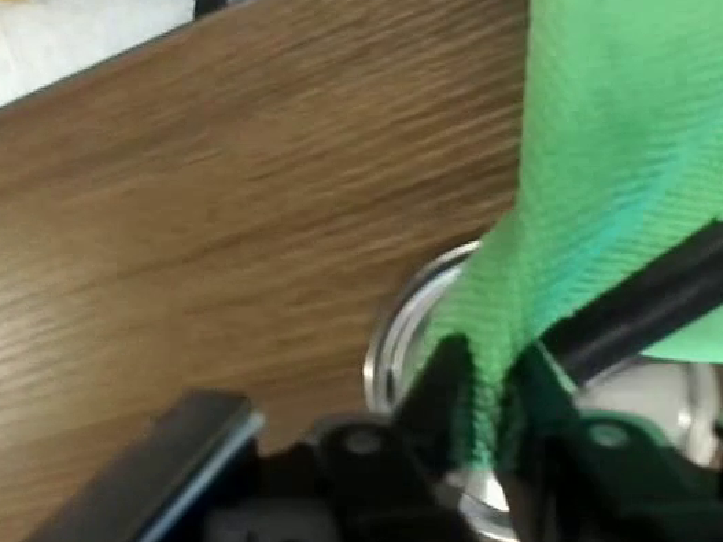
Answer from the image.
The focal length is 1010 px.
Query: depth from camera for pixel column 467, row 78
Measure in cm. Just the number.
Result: 27.1
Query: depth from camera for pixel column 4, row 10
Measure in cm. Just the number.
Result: 107.4
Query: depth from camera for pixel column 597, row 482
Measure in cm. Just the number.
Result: 11.9
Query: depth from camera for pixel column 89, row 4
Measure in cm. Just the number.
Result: 105.6
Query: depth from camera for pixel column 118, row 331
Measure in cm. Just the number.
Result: 31.5
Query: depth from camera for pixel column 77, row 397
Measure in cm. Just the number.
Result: 32.5
